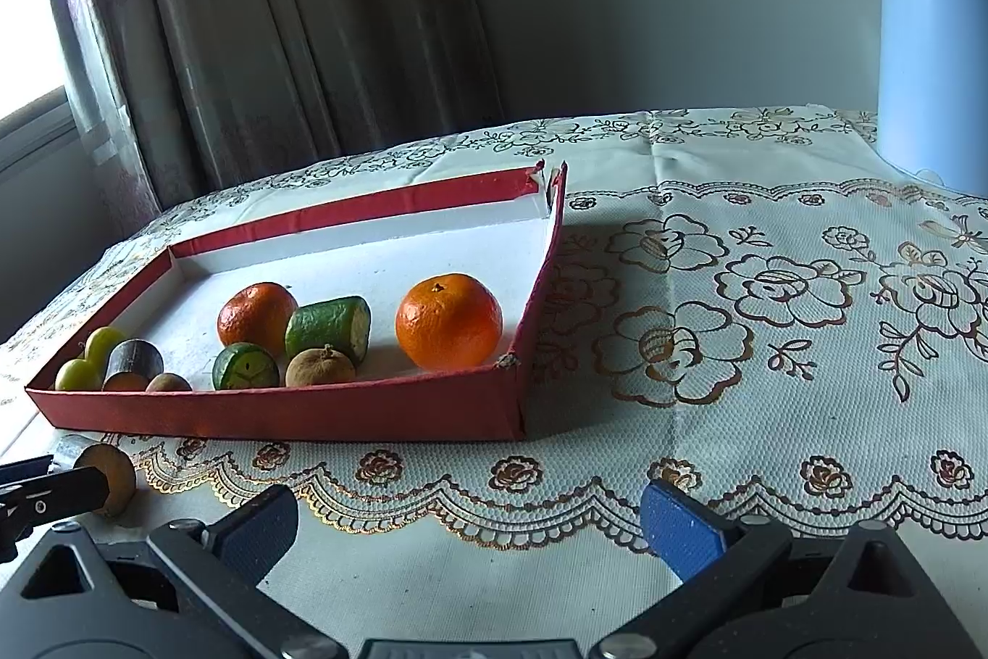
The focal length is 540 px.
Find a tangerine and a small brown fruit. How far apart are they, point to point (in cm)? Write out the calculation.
Tangerine: at (448, 323), depth: about 21.2 cm
Small brown fruit: at (316, 365), depth: about 21.8 cm
Difference in the image plane: about 5.7 cm
Depth difference = 21.8 - 21.2 = 0.6 cm
Total distance = sqrt(difference in the image plane^2 + depth difference^2) = sqrt(5.7^2 + 0.6^2) = 5.7 cm
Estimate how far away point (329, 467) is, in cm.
20.4
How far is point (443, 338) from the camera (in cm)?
21.3
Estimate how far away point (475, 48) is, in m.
1.168
